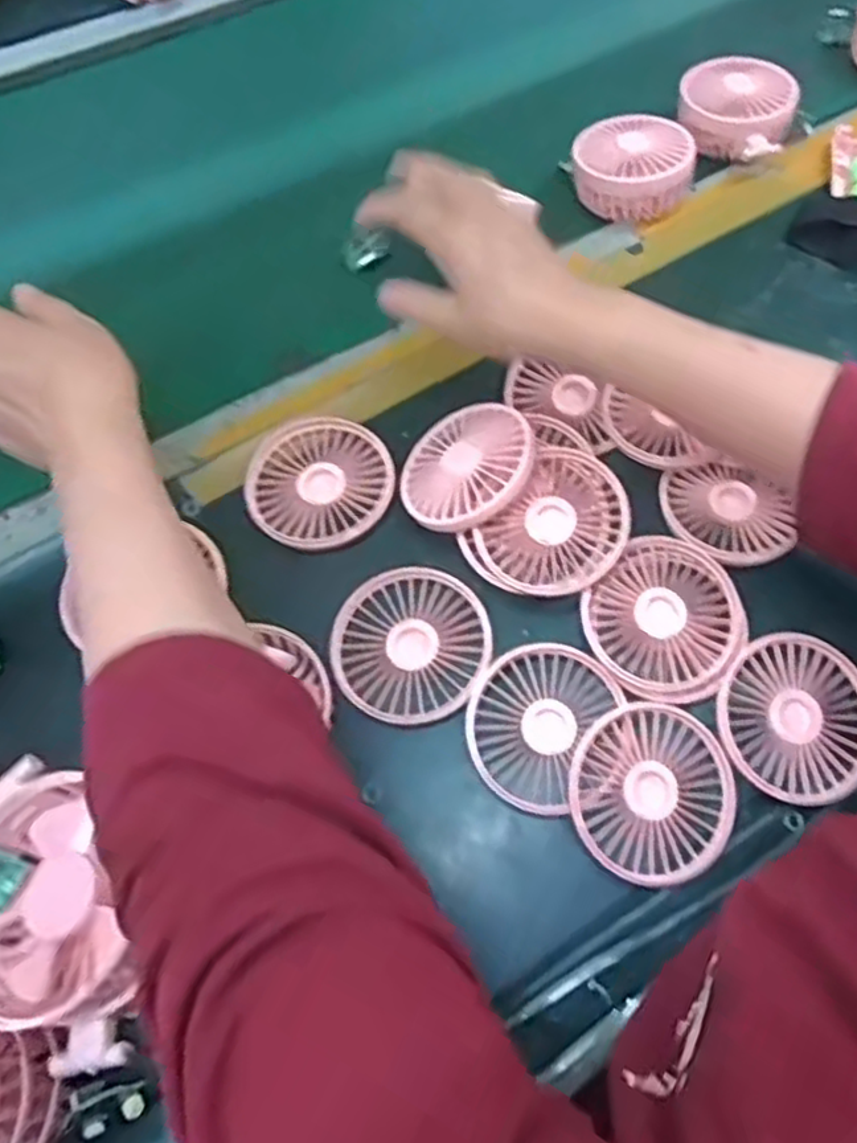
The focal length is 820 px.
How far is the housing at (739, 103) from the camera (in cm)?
64.2
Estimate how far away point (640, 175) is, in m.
0.589
